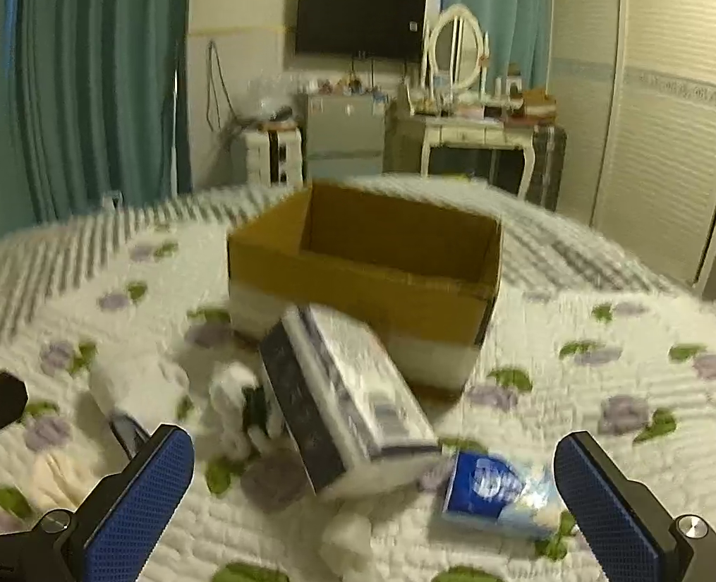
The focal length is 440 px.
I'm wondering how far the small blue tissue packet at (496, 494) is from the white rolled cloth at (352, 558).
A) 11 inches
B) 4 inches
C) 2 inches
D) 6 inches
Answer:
B
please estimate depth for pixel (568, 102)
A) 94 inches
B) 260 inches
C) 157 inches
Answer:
A
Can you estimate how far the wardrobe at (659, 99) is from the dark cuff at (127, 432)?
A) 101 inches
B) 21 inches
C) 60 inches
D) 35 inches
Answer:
A
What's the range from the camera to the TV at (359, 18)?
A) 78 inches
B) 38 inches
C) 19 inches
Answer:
A
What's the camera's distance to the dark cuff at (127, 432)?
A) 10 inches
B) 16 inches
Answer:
A
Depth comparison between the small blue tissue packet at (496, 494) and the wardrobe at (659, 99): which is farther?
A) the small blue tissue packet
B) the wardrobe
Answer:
B
